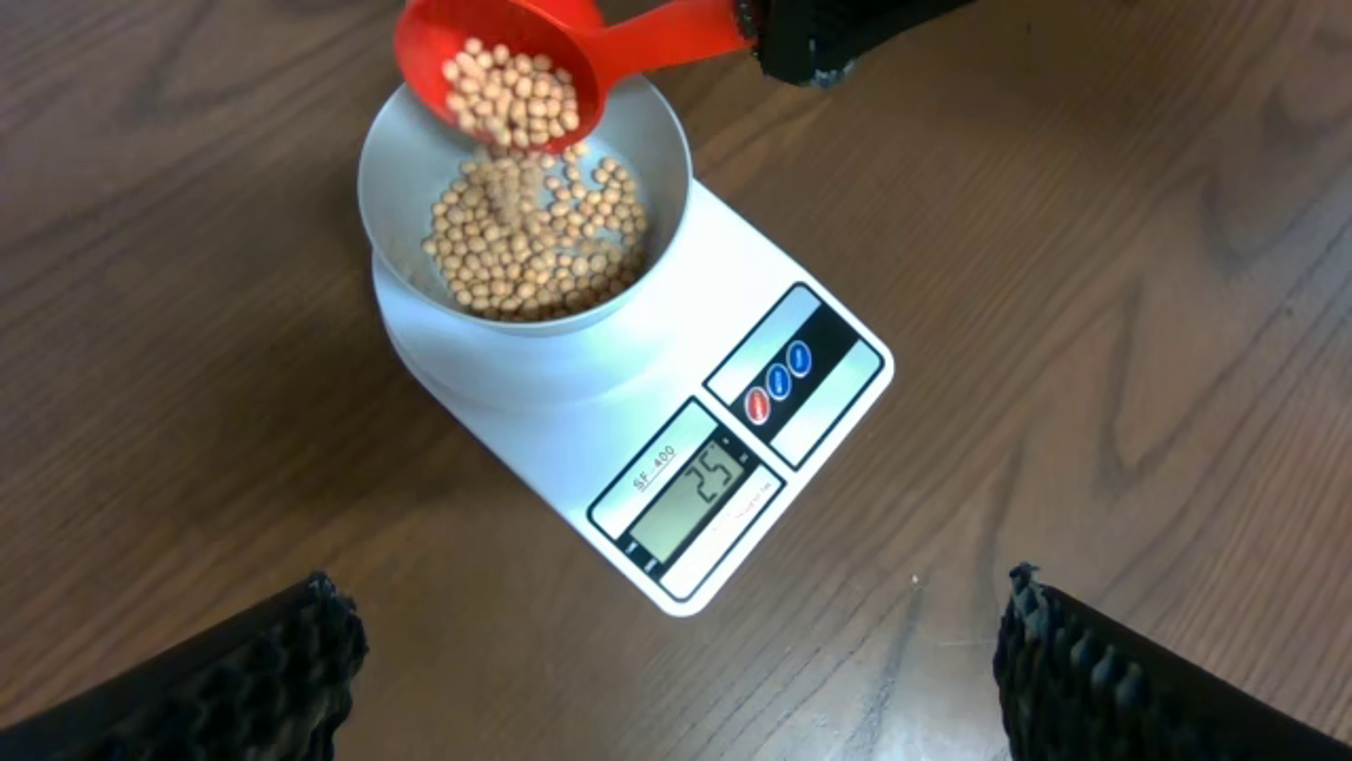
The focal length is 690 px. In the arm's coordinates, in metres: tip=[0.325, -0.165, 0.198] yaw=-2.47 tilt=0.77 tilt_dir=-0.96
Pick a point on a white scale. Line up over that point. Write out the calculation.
White scale: at (668, 415)
Where the gripper would land: (645, 607)
Gap right in the image ≈ 0.007 m
Gap up in the image ≈ 0.078 m
Image right, in the arm's axes = (cos(yaw), sin(yaw)) = (cos(-2.47), sin(-2.47)) = (-0.783, -0.622)
Image up, in the arm's axes = (-sin(yaw), cos(yaw)) = (0.622, -0.783)
Move = gap right * image right + gap up * image up = 0.007 * (-0.783, -0.622) + 0.078 * (0.622, -0.783) = (0.043, -0.065) m
Target = tip + move = (0.325, -0.165) + (0.043, -0.065) = (0.368, -0.230) m
Distance to move = sqrt(0.043^2 + (-0.065)^2) = 0.078 m
Lined up already (within 0.02 m)? 0.078 >= 0.02, so no
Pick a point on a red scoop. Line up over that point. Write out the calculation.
Red scoop: at (683, 32)
Where the gripper would land: (645, 607)
Gap right in the image ≈ 0.004 m
Gap up in the image ≈ 0.156 m
Image right, in the arm's axes = (cos(yaw), sin(yaw)) = (cos(-2.47), sin(-2.47)) = (-0.783, -0.622)
Image up, in the arm's axes = (-sin(yaw), cos(yaw)) = (0.622, -0.783)
Move = gap right * image right + gap up * image up = 0.004 * (-0.783, -0.622) + 0.156 * (0.622, -0.783) = (0.094, -0.125) m
Target = tip + move = (0.325, -0.165) + (0.094, -0.125) = (0.419, -0.290) m
Distance to move = sqrt(0.094^2 + (-0.125)^2) = 0.156 m
Lined up already (within 0.02 m)? 0.156 >= 0.02, so no
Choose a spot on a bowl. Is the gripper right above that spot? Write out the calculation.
Bowl: at (415, 151)
Where the gripper would land: (645, 607)
Gap right in the image ≈ -0.096 m
Gap up in the image ≈ 0.168 m
Image right, in the arm's axes = (cos(yaw), sin(yaw)) = (cos(-2.47), sin(-2.47)) = (-0.783, -0.622)
Image up, in the arm's axes = (-sin(yaw), cos(yaw)) = (0.622, -0.783)
Move = gap right * image right + gap up * image up = -0.096 * (-0.783, -0.622) + 0.168 * (0.622, -0.783) = (0.180, -0.072) m
Target = tip + move = (0.325, -0.165) + (0.180, -0.072) = (0.505, -0.237) m
Distance to move = sqrt(0.180^2 + (-0.072)^2) = 0.194 m
Lined up (within 0.02 m)? 0.194 >= 0.02, so no
